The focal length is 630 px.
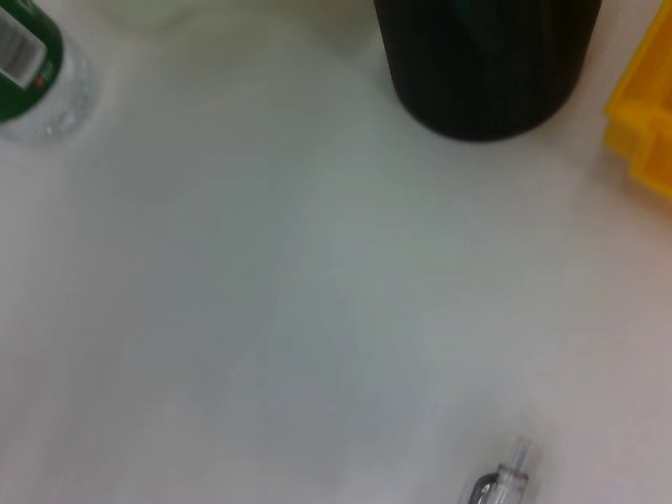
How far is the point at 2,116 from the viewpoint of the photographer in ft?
0.917

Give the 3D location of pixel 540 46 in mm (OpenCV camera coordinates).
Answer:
(63, -66, 204)

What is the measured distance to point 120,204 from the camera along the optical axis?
289mm

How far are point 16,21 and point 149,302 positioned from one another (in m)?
0.127

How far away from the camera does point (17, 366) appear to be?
27.9 cm

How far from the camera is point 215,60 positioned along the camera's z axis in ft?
0.982

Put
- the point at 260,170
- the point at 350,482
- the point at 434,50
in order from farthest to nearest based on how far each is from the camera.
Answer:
the point at 260,170 → the point at 350,482 → the point at 434,50

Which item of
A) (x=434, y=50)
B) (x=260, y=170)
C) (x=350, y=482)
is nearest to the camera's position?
(x=434, y=50)

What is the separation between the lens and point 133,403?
0.866 feet

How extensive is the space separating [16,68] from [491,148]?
0.200 m

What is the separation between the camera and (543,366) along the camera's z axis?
0.772 ft

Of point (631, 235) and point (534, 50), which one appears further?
point (631, 235)

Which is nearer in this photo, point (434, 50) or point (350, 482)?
point (434, 50)

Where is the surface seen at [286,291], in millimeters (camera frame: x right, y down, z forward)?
(-24, 16, 263)

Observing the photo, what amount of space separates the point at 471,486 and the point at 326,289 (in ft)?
0.302

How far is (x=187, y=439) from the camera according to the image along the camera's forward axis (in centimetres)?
25.6

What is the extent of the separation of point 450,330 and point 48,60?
0.679 ft

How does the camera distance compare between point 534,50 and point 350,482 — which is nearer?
point 534,50

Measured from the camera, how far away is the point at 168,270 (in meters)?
0.276

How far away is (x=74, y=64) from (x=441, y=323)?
0.683 ft

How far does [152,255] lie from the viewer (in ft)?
0.916

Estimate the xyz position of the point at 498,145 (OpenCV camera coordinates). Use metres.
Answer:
(0.063, -0.044, 0.260)

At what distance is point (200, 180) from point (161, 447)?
114 millimetres
